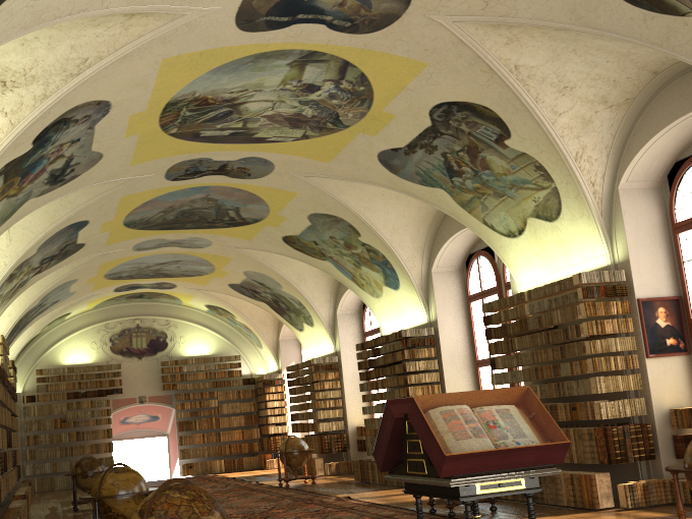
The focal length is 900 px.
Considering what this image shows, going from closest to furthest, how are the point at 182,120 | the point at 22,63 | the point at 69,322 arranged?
the point at 22,63
the point at 182,120
the point at 69,322

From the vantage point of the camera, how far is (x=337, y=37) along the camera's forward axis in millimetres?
13679

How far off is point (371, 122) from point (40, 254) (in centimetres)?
927

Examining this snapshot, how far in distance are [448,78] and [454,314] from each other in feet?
30.9

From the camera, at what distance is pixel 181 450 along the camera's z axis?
36783mm

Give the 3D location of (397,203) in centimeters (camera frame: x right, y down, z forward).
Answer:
(122, -135, 2164)

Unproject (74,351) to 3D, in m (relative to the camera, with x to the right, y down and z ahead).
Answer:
(-11.30, 3.84, 36.97)

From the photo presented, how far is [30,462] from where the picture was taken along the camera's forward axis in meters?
35.6

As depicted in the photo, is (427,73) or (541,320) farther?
(541,320)

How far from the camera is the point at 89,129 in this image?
47.6 ft

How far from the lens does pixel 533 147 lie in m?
15.7

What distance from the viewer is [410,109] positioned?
634 inches

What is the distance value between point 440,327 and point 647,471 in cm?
818

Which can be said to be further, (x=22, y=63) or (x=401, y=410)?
(x=22, y=63)

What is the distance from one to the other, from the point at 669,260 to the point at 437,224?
24.6ft

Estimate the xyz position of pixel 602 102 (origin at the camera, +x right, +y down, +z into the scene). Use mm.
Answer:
(4140, -2540, 14892)

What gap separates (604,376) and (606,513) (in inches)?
110

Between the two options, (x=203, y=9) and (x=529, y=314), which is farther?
(x=529, y=314)

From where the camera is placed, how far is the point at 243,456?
3834 centimetres

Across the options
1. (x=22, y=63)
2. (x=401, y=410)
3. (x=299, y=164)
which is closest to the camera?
(x=401, y=410)

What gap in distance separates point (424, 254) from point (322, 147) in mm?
5599

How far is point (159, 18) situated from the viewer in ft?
38.5

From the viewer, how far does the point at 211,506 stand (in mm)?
7721
